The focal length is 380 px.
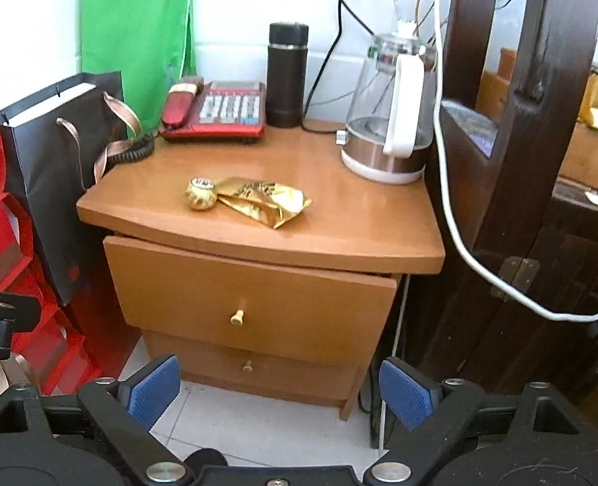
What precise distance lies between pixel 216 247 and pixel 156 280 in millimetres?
106

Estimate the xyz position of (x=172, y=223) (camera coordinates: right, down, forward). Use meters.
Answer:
(-0.145, -0.024, 0.424)

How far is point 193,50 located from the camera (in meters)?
0.70

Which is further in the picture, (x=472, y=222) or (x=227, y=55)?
(x=227, y=55)

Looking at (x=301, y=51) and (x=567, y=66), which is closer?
(x=567, y=66)

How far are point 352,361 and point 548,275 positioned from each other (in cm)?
28.1

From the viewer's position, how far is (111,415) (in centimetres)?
6.8

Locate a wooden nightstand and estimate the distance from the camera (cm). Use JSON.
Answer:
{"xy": [328, 237], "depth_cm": 42.2}

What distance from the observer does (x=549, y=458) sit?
0.162ft

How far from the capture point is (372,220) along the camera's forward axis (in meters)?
0.46

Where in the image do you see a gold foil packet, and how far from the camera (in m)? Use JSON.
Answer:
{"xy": [264, 201], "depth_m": 0.425}

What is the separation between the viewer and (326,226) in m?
0.44

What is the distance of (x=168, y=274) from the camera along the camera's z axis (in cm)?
44.6

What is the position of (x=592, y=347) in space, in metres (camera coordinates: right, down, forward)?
(0.443, 0.146, 0.433)

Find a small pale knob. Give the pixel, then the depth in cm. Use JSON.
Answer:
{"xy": [237, 316], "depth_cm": 46.0}

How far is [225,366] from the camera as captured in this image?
0.62 metres

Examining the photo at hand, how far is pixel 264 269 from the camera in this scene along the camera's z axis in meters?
0.42

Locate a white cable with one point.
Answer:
(479, 267)

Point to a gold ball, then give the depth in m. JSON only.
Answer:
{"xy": [201, 192], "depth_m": 0.421}

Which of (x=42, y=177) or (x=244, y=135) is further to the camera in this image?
(x=244, y=135)

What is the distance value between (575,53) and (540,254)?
21.9cm

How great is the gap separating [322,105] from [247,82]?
6.15 inches
